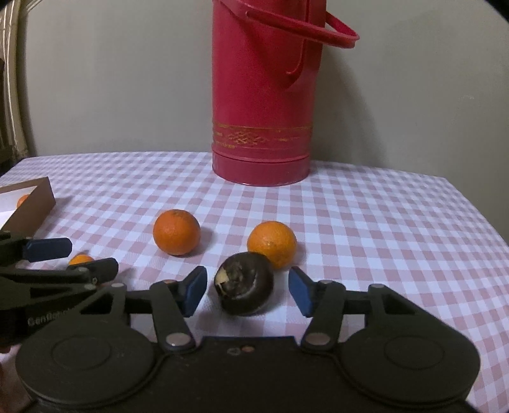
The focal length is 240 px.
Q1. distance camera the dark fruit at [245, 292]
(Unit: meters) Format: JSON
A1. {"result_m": 0.139}

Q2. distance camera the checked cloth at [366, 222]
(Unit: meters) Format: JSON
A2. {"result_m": 0.247}

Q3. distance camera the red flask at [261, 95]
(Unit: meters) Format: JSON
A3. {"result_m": 0.254}

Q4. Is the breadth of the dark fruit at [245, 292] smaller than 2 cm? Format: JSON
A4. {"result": false}

